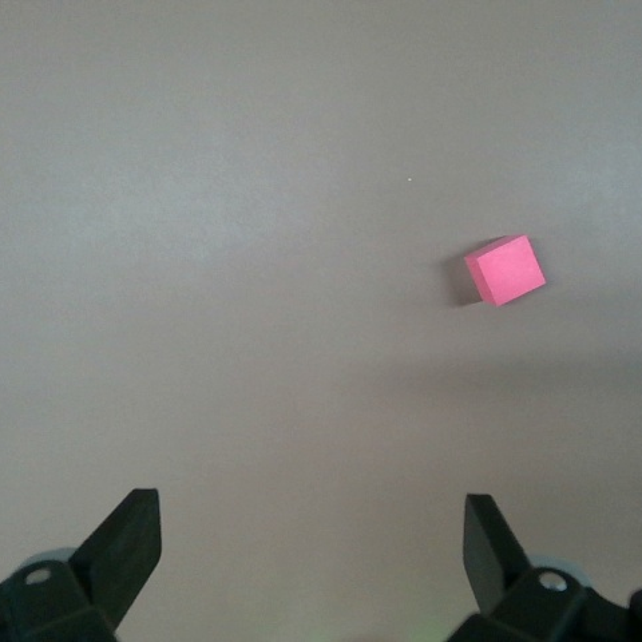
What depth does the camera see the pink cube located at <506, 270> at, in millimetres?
567mm
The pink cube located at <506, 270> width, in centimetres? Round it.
7cm
